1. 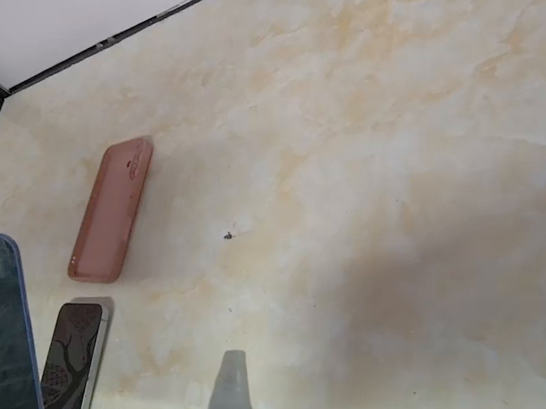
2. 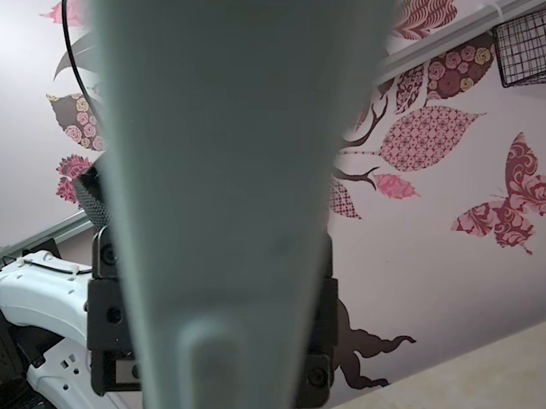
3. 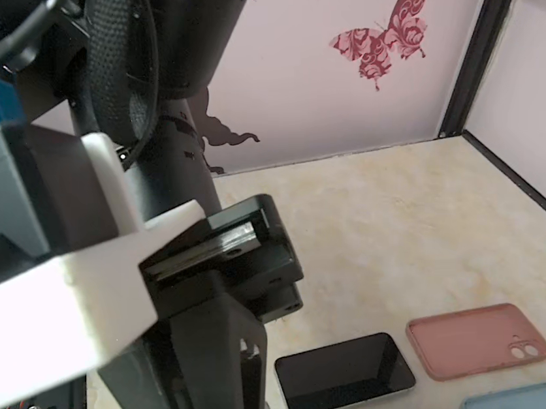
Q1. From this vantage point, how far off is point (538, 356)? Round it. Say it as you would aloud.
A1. Fifty-three centimetres

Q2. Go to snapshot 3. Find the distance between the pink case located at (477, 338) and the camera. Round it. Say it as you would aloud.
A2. Fifty-four centimetres

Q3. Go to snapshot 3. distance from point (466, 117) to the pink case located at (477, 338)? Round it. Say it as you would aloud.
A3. Fifty centimetres

